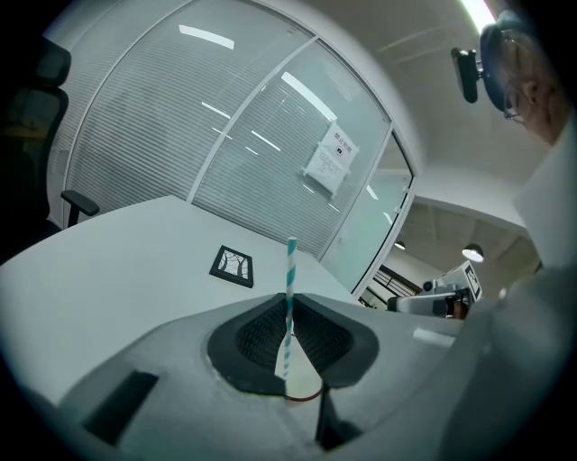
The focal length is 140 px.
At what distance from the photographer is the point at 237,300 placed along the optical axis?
269mm

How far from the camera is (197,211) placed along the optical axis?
630 mm

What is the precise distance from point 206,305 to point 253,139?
0.85 metres

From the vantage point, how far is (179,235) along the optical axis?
1.170 feet

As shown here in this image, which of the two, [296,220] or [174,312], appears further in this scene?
[296,220]

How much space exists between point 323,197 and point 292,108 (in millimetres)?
673

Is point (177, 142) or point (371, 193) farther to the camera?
point (371, 193)

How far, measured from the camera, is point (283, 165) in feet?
2.74

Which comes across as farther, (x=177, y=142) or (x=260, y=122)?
(x=260, y=122)

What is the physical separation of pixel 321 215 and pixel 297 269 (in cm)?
57.9

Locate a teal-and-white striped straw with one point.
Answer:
(291, 269)

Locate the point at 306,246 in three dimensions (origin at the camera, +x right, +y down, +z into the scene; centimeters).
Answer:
(15.2, 14.4, 111.7)

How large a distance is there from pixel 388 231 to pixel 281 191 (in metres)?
1.68

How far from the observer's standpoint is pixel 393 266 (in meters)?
5.24

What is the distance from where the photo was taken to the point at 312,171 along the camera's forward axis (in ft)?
2.97

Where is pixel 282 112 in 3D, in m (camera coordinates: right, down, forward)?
(-0.039, -0.750, 0.713)

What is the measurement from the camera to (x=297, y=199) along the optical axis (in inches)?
37.43

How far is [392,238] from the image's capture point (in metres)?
1.61
